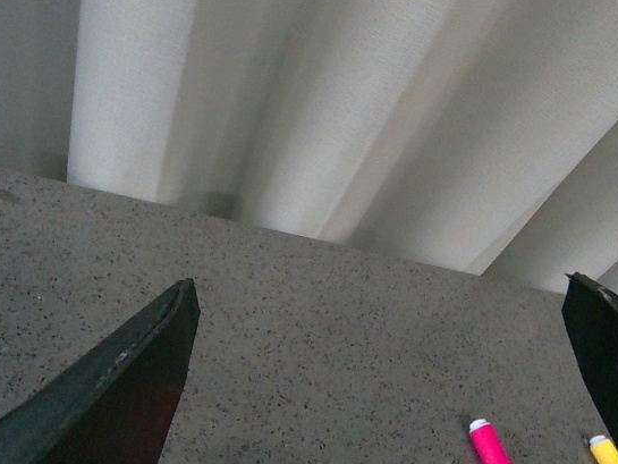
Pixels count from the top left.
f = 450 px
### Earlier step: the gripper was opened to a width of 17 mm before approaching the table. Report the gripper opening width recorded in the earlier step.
17 mm

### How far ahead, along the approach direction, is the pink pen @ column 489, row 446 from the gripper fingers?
Around 3.8in.

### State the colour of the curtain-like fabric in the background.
The fabric is a pale greyish white.

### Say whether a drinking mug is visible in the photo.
No, there is no drinking mug visible in the photo.

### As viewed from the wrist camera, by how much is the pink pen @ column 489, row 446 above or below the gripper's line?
Down by 8.6in.

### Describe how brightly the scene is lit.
Dim, soft lighting

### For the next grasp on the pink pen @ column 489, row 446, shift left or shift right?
Right.

